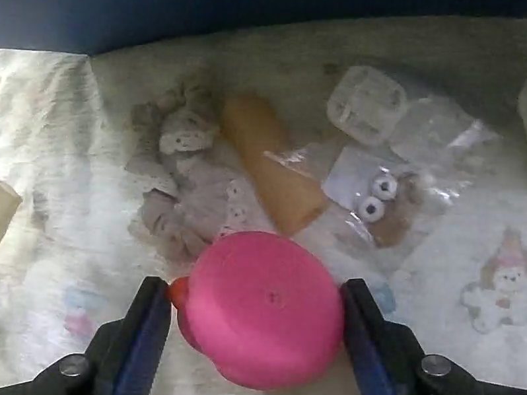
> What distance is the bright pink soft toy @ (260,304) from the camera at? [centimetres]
10.0
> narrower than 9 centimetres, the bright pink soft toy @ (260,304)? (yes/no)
yes
